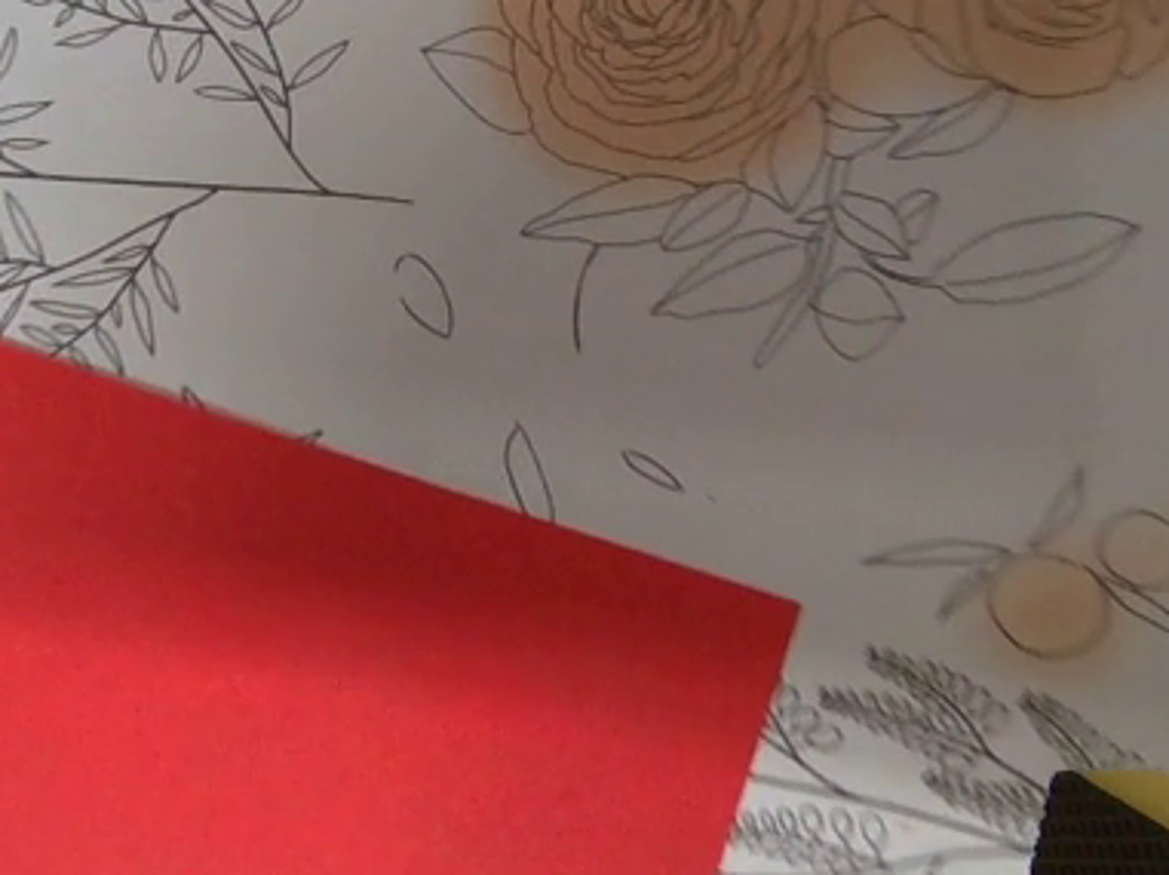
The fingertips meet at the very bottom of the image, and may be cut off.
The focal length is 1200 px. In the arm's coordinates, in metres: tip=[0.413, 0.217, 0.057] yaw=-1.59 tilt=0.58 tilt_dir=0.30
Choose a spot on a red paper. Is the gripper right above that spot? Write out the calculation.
Red paper: pixel (296, 778)
Where the gripper would land: (525, 735)
Offset right in the image ≈ -0.027 m
Offset up in the image ≈ -0.006 m
Image right, in the arm's axes = (cos(yaw), sin(yaw)) = (cos(-1.59), sin(-1.59)) = (-0.019, -1.000)
Image up, in the arm's axes = (-sin(yaw), cos(yaw)) = (1.000, -0.019)
Move = offset right × image right + offset up × image up = -0.027 × (-0.019, -1.000) + (-0.006) × (1.000, -0.019) = (-0.005, 0.027) m
Goal = tip + move = (0.413, 0.217) + (-0.005, 0.027) = (0.408, 0.244) m
Distance to move = √((-0.005)² + 0.027²) = 0.027 m
Lined up (within 0.02 m)? 0.027 ≥ 0.02, so no
